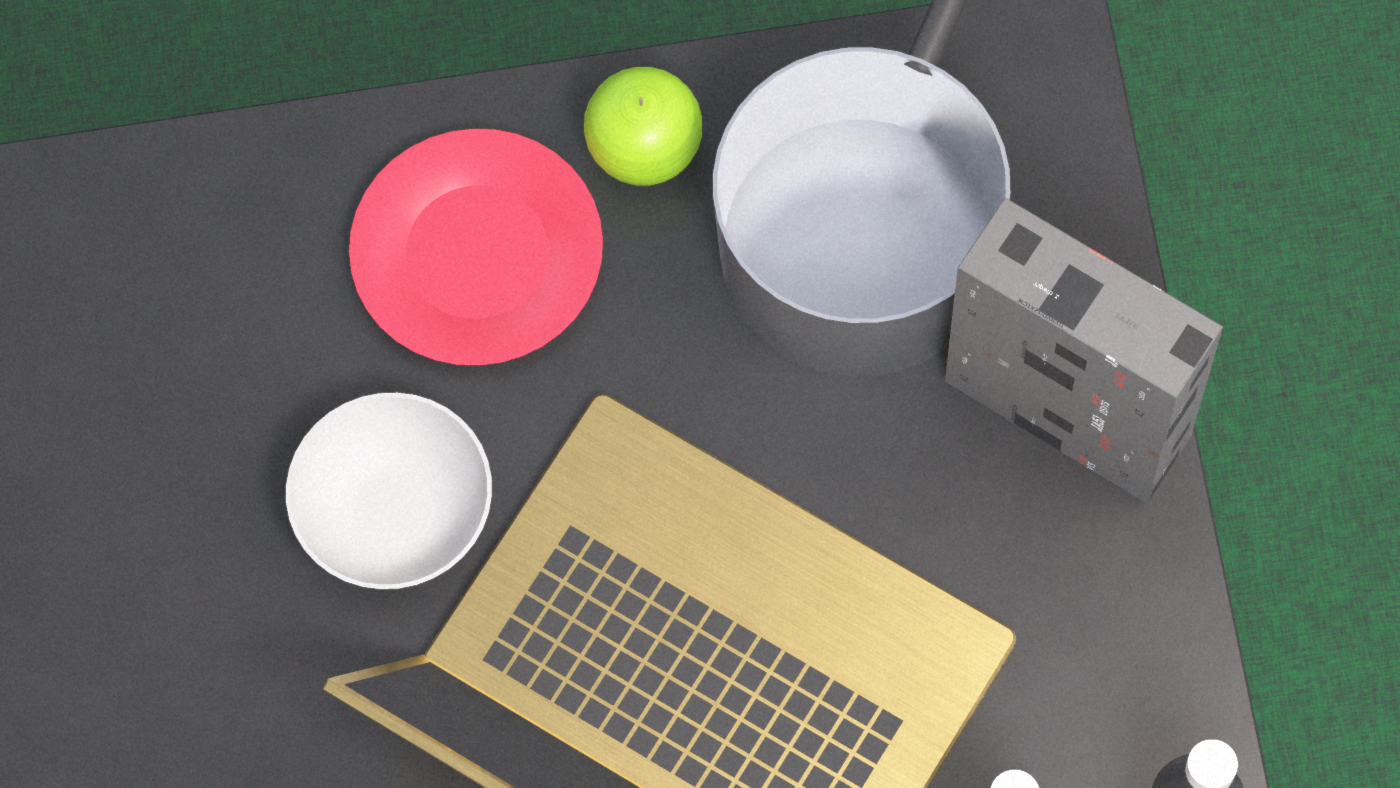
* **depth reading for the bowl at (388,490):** 2.8 m
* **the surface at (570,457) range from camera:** 2.8 m
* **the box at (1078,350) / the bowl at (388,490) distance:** 0.5 m
